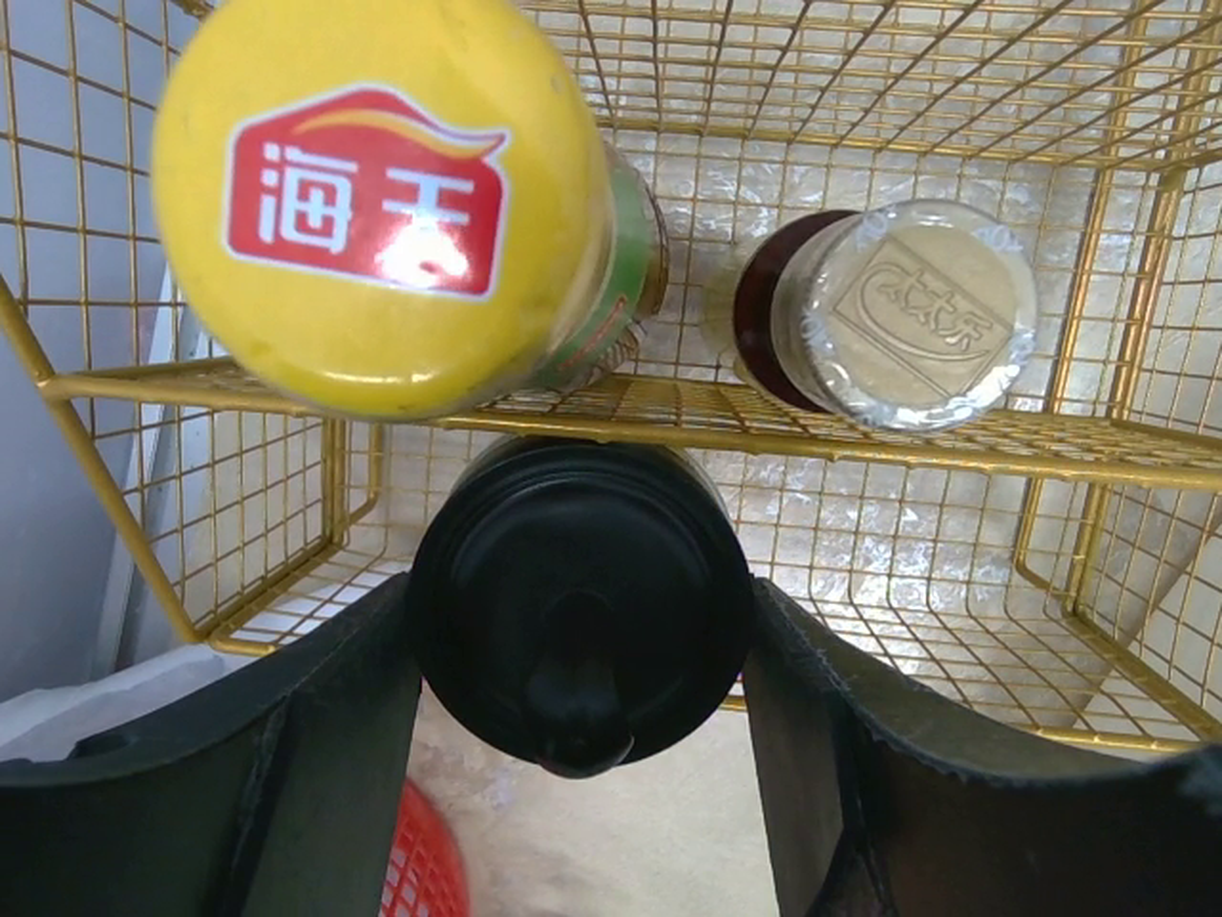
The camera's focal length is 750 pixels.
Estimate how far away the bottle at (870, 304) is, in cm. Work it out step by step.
Actual span ≈ 2.5 cm
Edge pixels: (870, 211), (870, 426)
Span in the image = 426 - 211 = 215 px
Depth = focal length × actual span / span in the image = 750 × 2.5 / 215 = 8.7 cm
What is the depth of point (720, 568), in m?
0.13
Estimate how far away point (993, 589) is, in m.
0.29
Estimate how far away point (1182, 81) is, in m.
0.22
